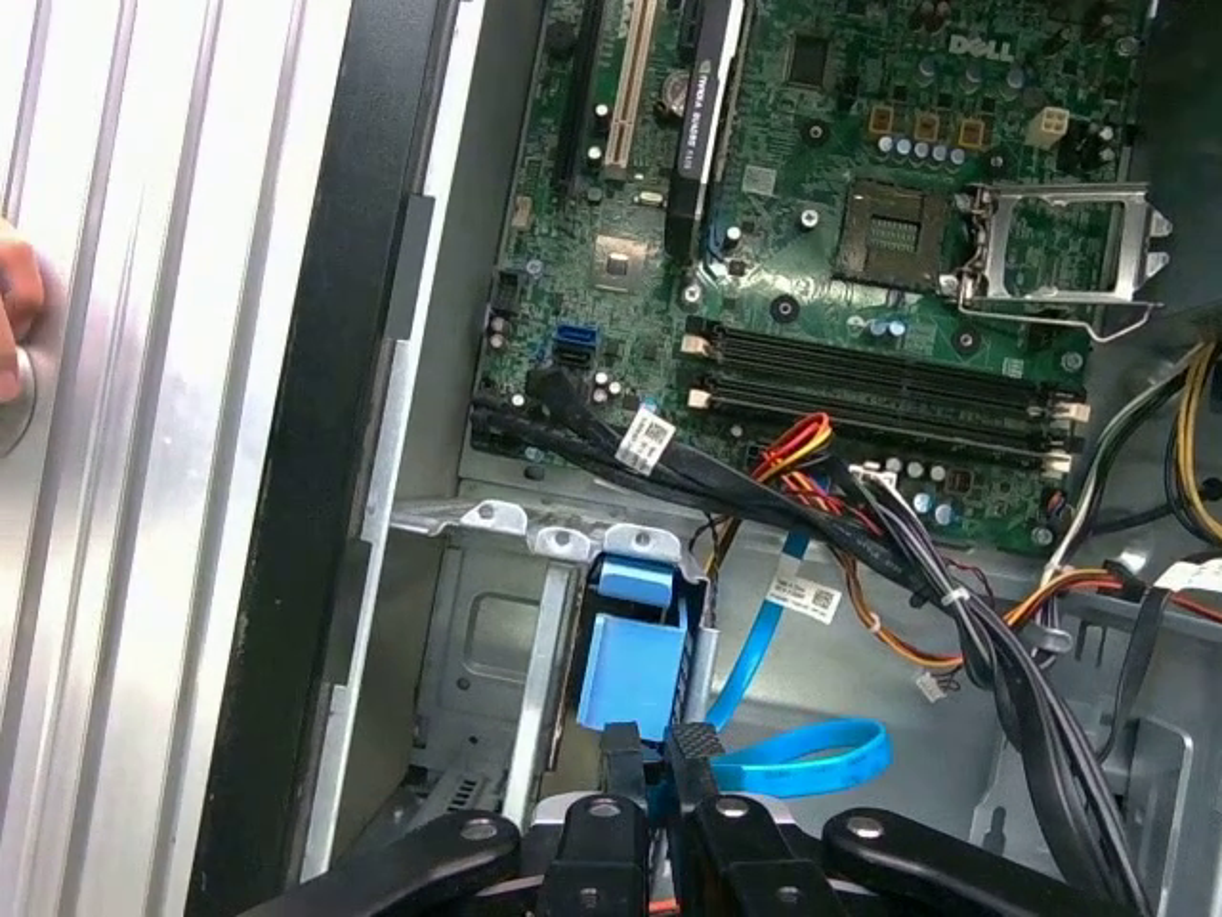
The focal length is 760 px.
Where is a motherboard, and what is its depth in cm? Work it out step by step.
Pixel: (791, 209)
Edges: (518, 166), (1136, 290)
Apparent size = sqrt((1136 - 518)^2 + (290 - 166)^2) = 630 px
Physical size ≈ 24.6 cm
Distance = focal length * physical size / apparent size = 760 * 24.6 / 630 = 29.7 cm
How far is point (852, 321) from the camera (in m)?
0.311
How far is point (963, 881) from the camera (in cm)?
9.7
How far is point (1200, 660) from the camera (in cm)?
22.0
